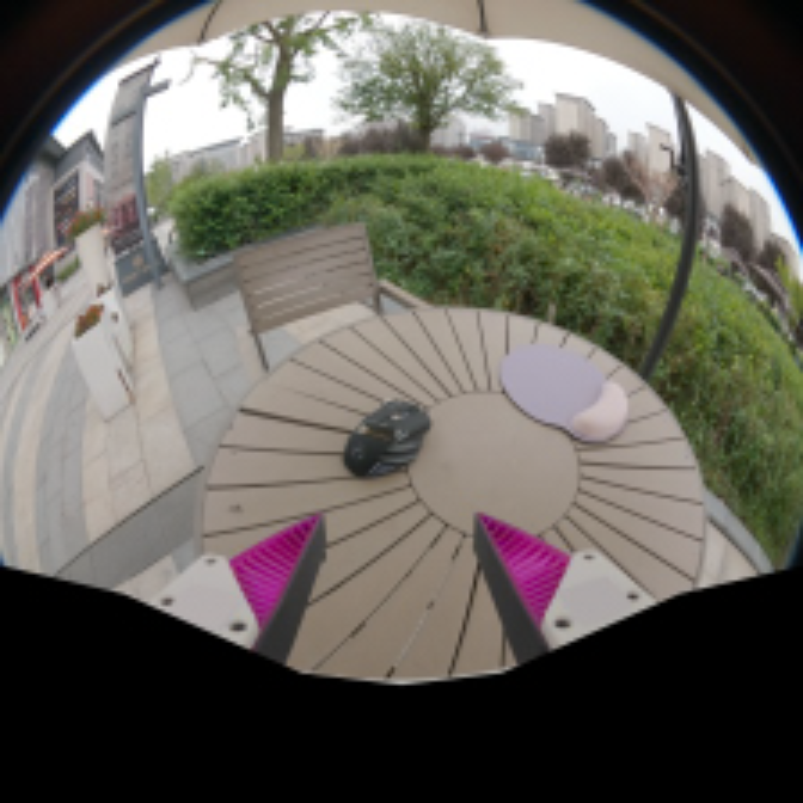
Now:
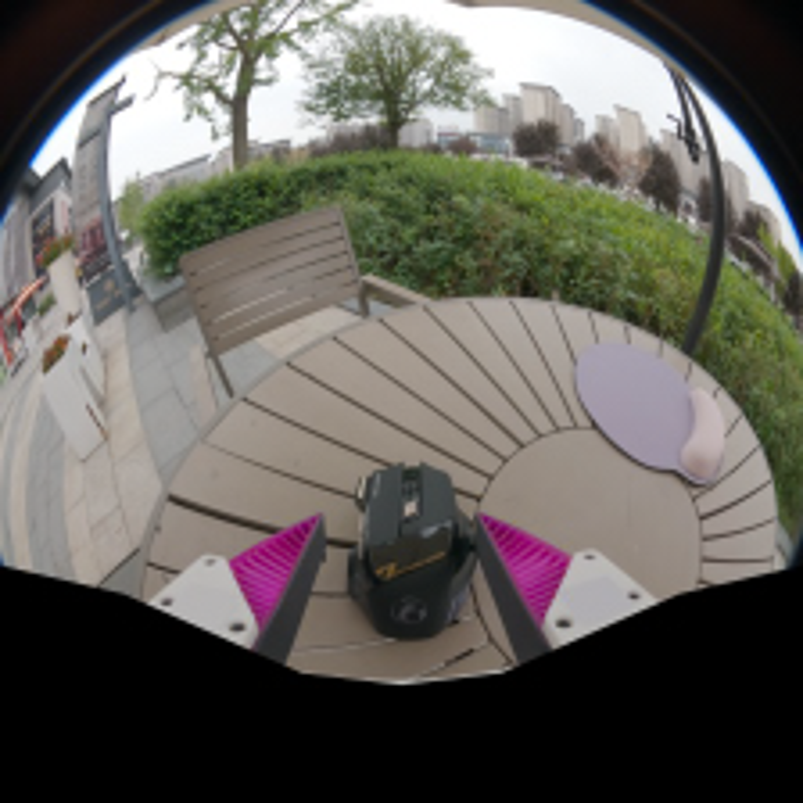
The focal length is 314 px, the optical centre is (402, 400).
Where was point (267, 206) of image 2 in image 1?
[299, 201]
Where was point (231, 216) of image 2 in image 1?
[263, 209]
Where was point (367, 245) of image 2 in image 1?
[388, 248]
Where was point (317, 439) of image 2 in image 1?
[335, 383]
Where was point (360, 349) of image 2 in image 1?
[366, 336]
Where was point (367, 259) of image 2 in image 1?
[387, 261]
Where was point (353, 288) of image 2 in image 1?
[371, 290]
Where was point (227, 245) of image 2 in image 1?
[268, 248]
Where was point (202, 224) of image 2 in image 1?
[236, 213]
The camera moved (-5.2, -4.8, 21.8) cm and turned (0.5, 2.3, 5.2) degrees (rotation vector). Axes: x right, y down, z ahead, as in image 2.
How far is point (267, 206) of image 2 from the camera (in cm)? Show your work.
In image 1: (299, 201)
Lens distortion: too large to triangulate
Depth by eye: about 253.1 cm
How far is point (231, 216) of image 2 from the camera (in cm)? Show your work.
In image 1: (263, 209)
Lens distortion: too large to triangulate
Depth by eye: about 230.9 cm
